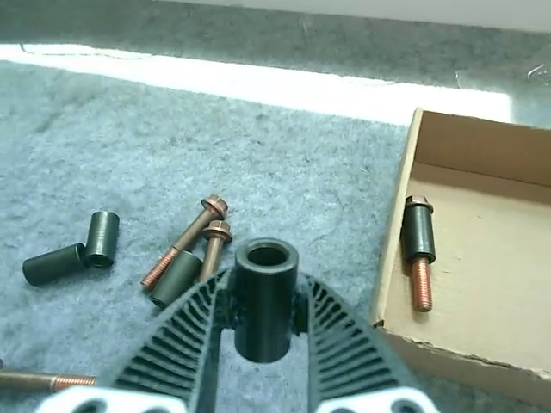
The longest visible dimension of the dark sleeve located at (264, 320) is 39 millimetres.
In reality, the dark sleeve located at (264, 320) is 17 millimetres wide.
